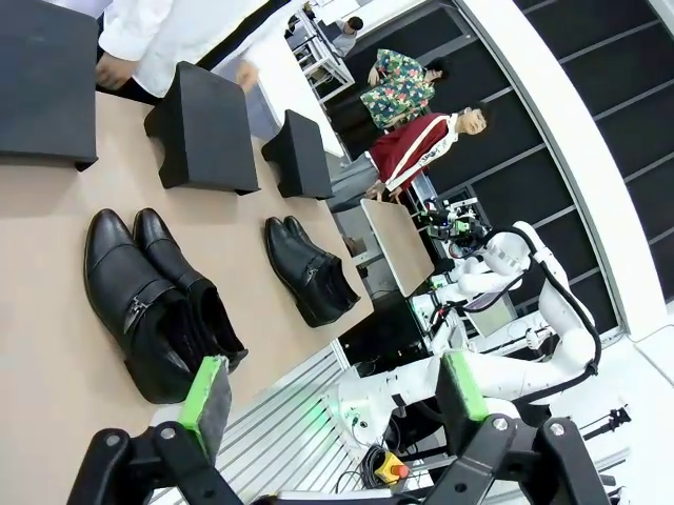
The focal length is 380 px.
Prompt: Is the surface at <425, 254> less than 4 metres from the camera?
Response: yes

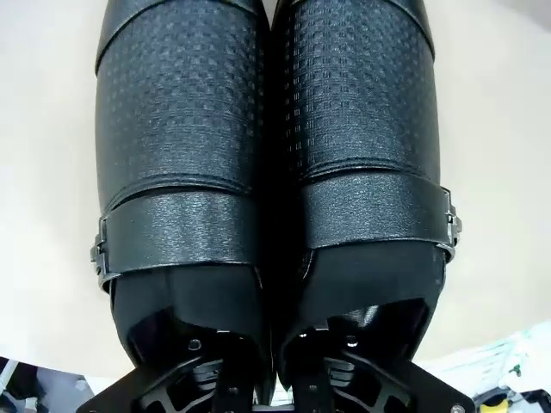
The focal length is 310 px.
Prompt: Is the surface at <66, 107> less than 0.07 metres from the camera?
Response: no

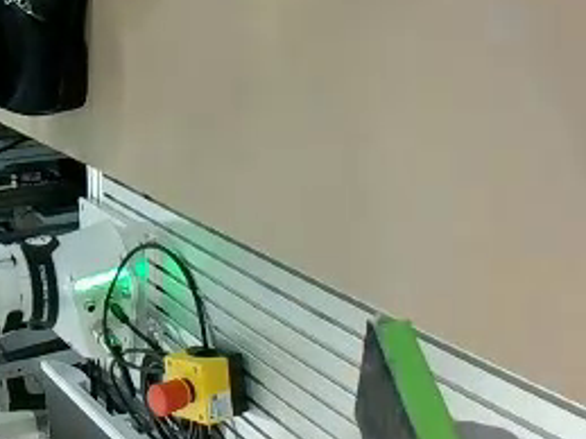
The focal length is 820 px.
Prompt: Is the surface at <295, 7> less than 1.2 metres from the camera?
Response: yes

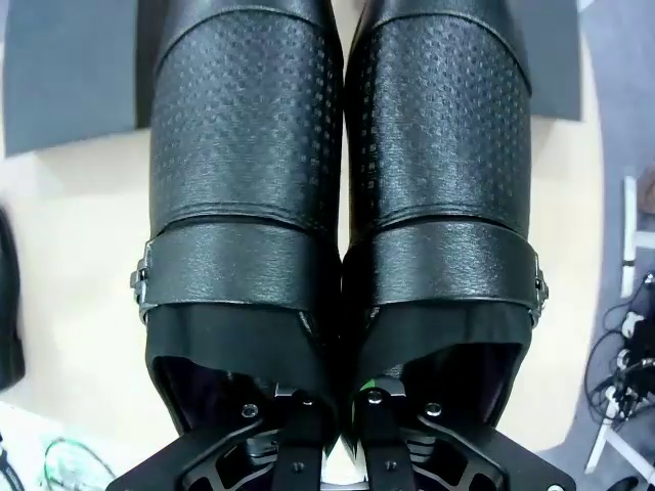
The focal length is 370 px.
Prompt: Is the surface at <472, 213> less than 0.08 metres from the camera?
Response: no

